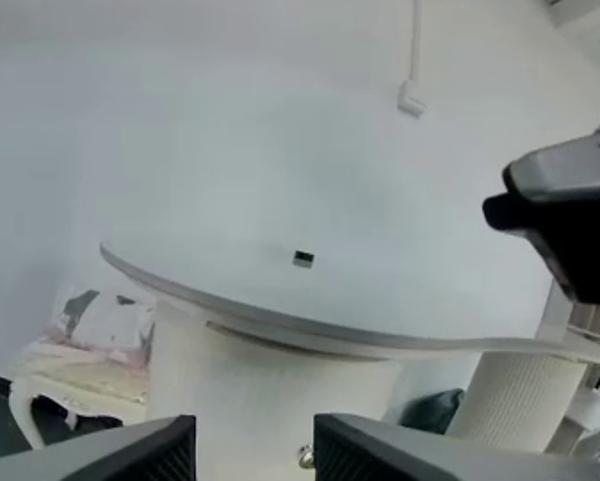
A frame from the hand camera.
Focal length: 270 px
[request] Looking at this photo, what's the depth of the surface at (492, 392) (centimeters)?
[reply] 56.7 cm
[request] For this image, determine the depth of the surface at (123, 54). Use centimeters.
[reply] 64.4 cm
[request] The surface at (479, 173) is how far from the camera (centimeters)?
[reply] 93.9 cm
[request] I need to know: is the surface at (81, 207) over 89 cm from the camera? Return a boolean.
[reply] false
